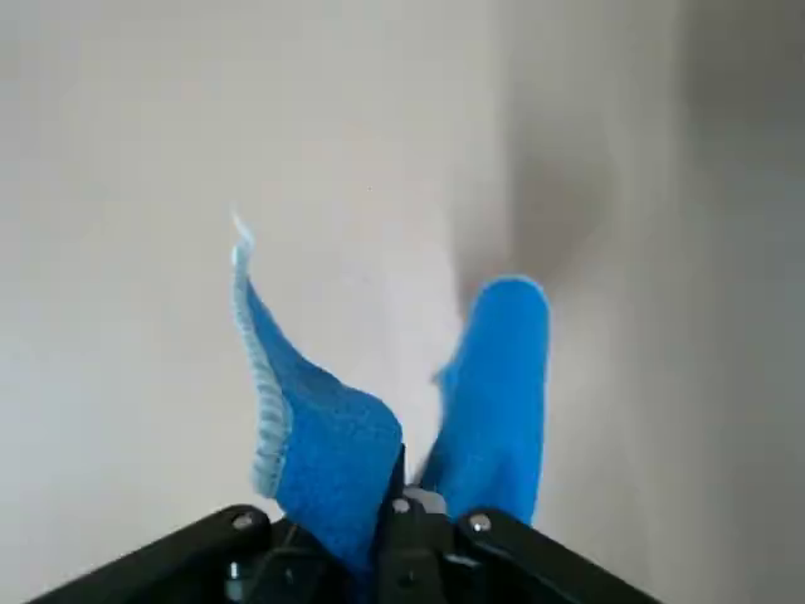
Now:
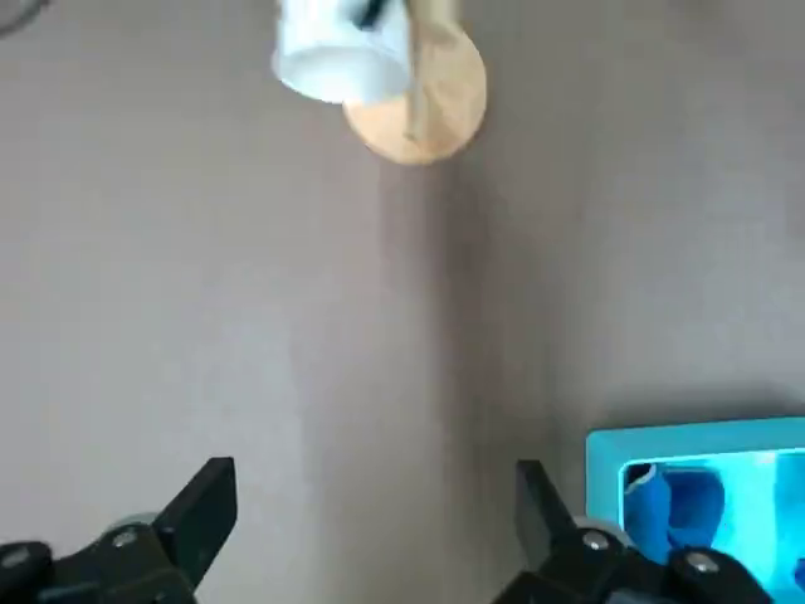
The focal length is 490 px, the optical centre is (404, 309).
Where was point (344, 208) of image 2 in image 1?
[599, 53]
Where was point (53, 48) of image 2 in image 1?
out of view
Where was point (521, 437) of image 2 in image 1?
out of view
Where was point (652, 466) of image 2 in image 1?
out of view
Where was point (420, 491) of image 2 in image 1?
[707, 496]
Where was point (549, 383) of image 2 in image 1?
out of view
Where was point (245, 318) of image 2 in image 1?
[448, 234]
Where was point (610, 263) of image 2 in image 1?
out of view
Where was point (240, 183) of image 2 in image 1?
[441, 34]
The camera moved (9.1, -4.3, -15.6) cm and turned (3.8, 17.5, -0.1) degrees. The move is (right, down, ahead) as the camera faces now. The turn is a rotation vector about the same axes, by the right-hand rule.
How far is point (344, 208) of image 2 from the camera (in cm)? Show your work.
Match in image 1: (599, 53)
Lens distortion: small
Without the rotation = (599, 53) rotated by (-3.8, -17.5, 0.1) degrees = (437, 109)
Shift in y = 109 - 208 = -99 px
Pixels from centre = 109 - 309 = -200 px
Depth = (focal length * move down - pixels from centre * move ahead) / shift = (490 * (-4.3) - (-200) * (-15.6)) / (-99) = (-2107 - 3120) / (-99) = -5227 / (-99) = 52.8 cm
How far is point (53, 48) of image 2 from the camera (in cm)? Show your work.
Match in image 1: out of view, so can't triangulate
Estimated depth ~ 49.2 cm
